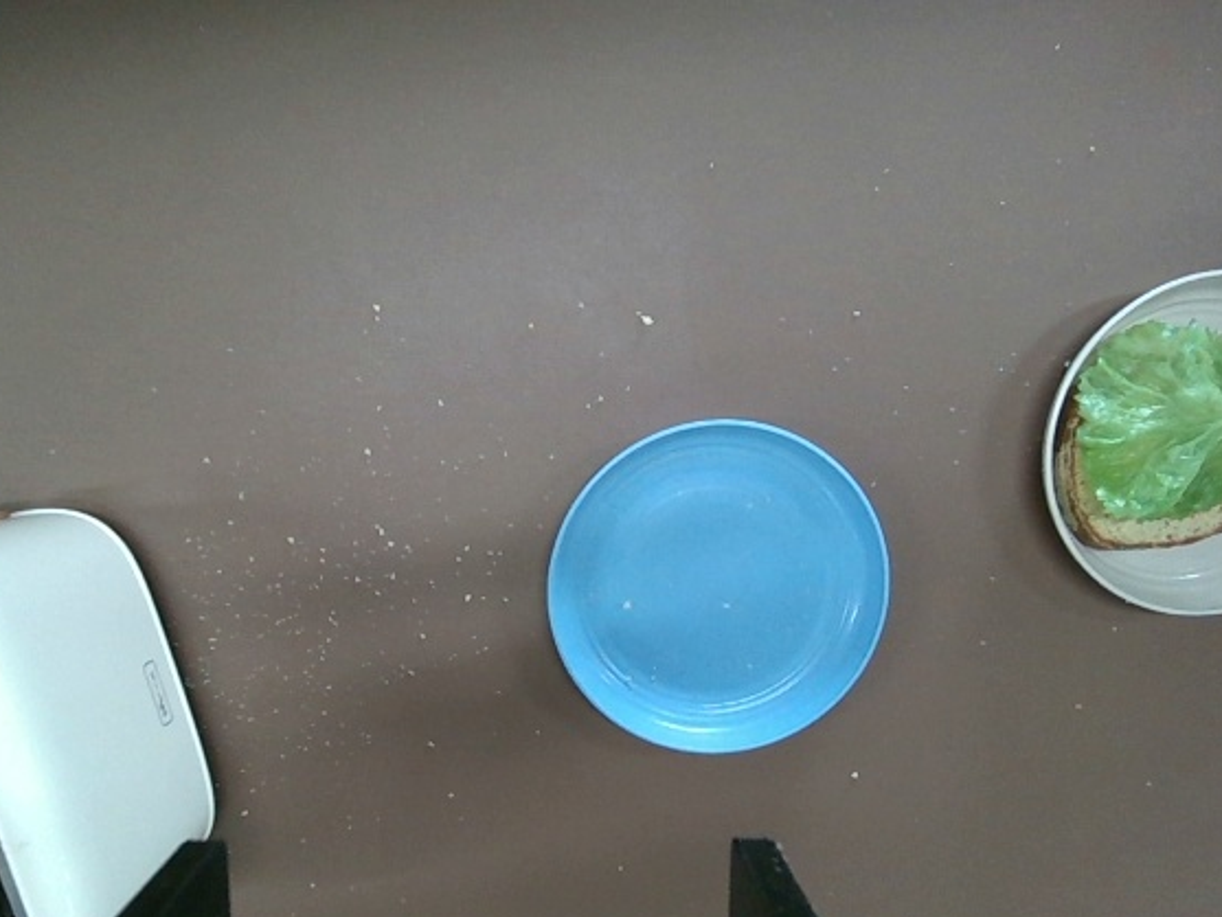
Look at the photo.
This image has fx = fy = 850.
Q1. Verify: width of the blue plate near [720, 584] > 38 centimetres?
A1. No

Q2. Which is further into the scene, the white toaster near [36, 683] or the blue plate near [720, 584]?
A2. The blue plate

